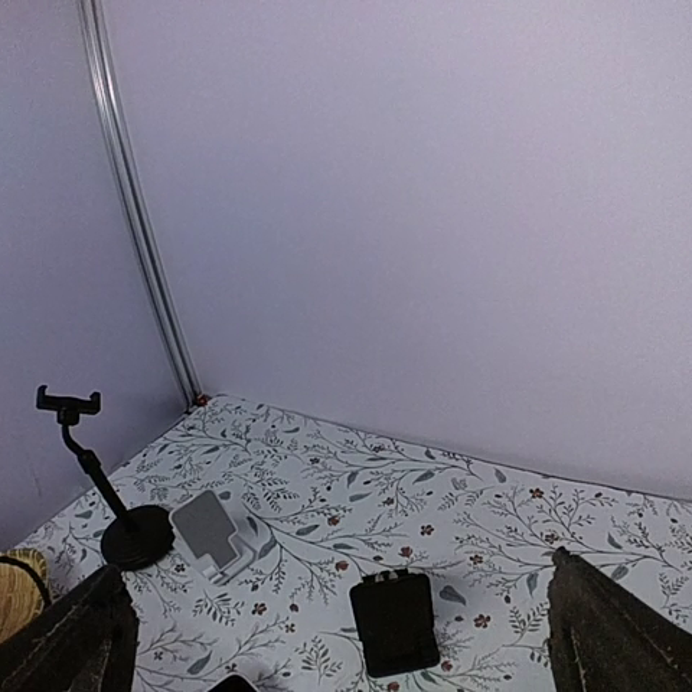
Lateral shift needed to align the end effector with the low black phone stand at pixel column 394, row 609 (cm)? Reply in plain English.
The side-to-side move that centers the gripper on the low black phone stand at pixel column 394, row 609 is 5.1 centimeters to the right.
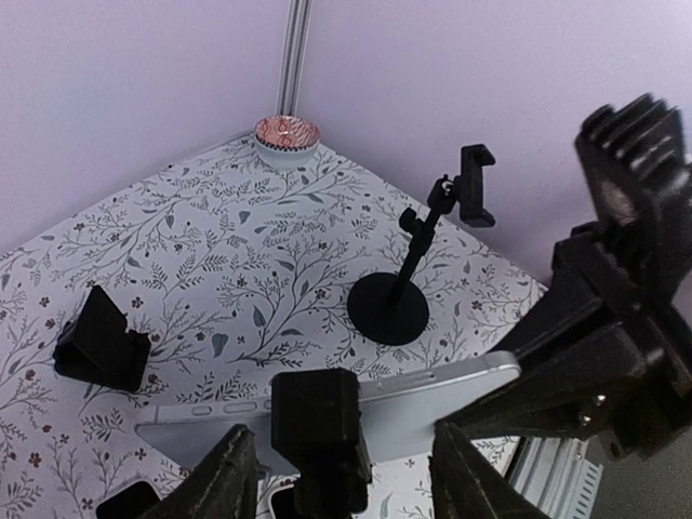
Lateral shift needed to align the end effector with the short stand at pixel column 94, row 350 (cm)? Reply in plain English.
The side-to-side move that centers the gripper on the short stand at pixel column 94, row 350 is 24.0 centimeters to the left.
